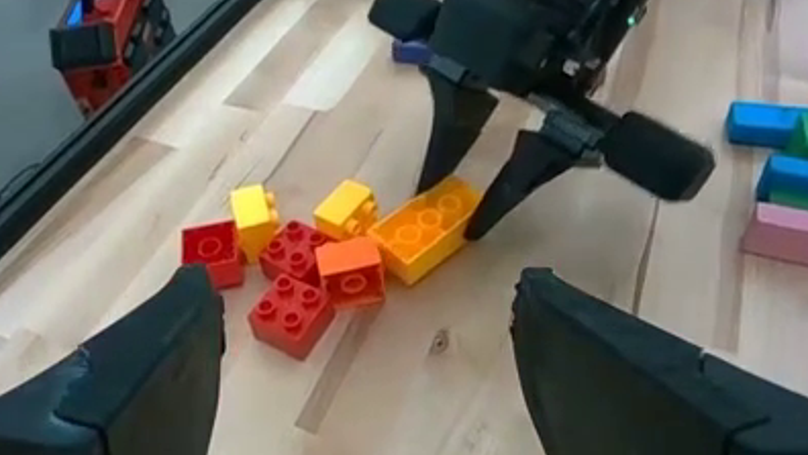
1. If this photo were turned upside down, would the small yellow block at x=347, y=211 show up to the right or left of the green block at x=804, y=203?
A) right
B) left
A)
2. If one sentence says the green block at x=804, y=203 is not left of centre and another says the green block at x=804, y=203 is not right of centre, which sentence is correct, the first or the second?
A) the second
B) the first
B)
